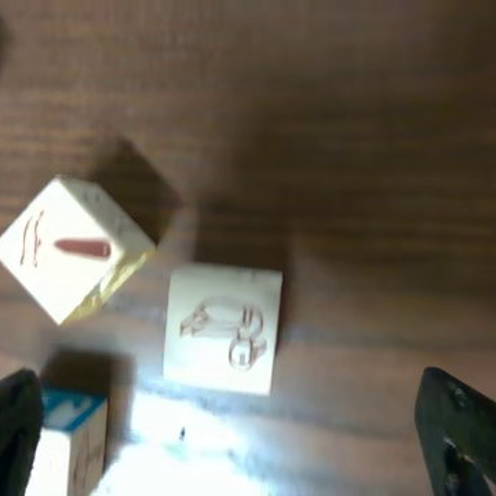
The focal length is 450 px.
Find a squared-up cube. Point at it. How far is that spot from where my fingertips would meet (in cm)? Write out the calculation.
Where the fingertips would meet: pixel (220, 410), depth ≈ 9.5 cm
Squared-up cube: pixel (223, 331), depth ≈ 12.1 cm
Ahead = object depth - fingertip depth = 12.1 - 9.5 = 2.6 cm
Right of the fingertips ≈ 0.1 cm
Down from the fingertips ≈ -1.2 cm
Total distance = √(ahead² + right² + down²) = √(2.6² + 0.1² + (-1.2)²) = 2.9 cm
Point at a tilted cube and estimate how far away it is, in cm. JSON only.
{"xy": [75, 248], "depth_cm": 12.7}
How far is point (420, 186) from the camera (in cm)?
13.9
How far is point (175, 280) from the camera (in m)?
0.12
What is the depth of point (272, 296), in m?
0.12
